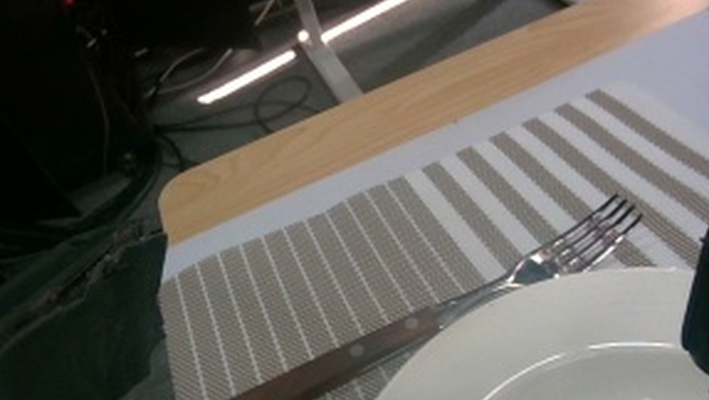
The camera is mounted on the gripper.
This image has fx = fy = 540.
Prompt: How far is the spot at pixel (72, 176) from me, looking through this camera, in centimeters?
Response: Approx. 137.5 cm.

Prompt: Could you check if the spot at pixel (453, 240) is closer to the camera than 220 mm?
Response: No.

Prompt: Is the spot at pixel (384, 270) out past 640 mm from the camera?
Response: No.

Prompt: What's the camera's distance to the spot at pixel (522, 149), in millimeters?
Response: Approx. 307 mm.

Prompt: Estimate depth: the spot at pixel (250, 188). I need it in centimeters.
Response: Approx. 37.0 cm.

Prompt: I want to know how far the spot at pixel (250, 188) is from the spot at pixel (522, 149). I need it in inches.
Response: Approx. 7.1 in.

